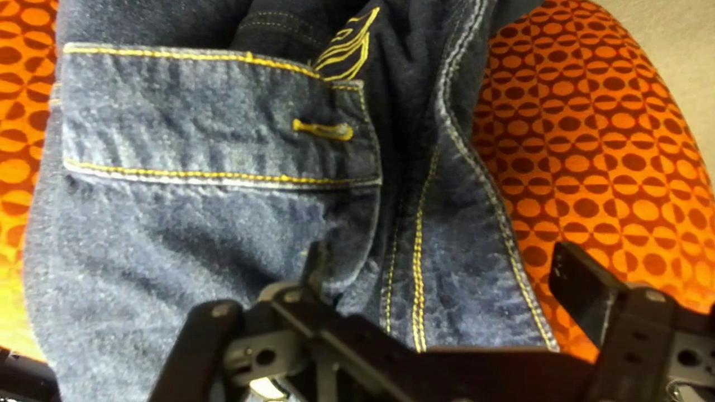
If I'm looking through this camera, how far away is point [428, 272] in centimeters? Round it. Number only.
17
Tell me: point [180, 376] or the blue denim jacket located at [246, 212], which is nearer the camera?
point [180, 376]
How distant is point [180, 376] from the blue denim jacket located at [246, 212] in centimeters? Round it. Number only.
7
